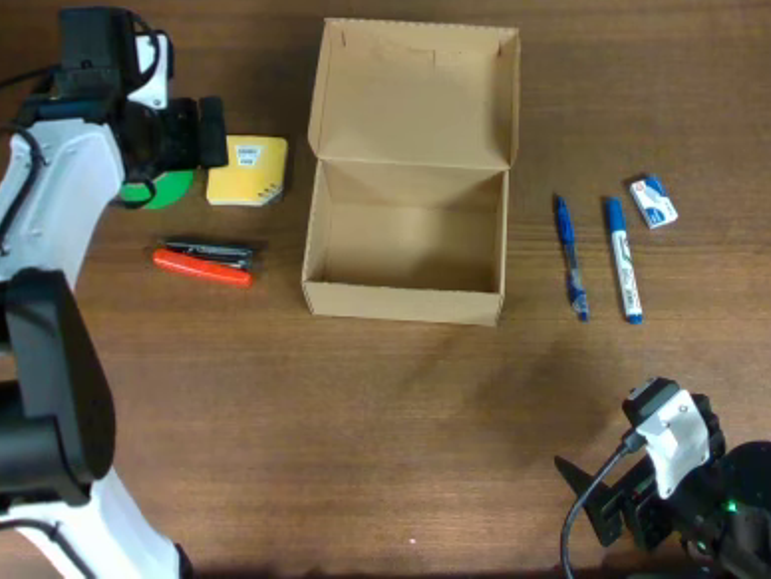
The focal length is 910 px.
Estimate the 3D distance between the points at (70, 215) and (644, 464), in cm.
47.0
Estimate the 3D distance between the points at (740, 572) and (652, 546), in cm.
8.5
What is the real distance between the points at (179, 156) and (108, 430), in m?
0.36
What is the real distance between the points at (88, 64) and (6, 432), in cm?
32.5
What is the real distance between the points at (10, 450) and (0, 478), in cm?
1.8
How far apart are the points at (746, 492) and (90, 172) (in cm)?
48.7
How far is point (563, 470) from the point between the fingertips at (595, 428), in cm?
5.7
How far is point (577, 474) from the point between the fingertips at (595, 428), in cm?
6.5
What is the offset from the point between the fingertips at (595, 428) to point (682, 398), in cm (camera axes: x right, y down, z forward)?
6.7, -3.4, -3.7
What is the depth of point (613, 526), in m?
0.73
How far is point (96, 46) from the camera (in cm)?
70.6
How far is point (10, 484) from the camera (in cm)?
49.2
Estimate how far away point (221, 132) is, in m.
0.85
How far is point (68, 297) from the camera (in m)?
0.49
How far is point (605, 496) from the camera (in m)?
0.71
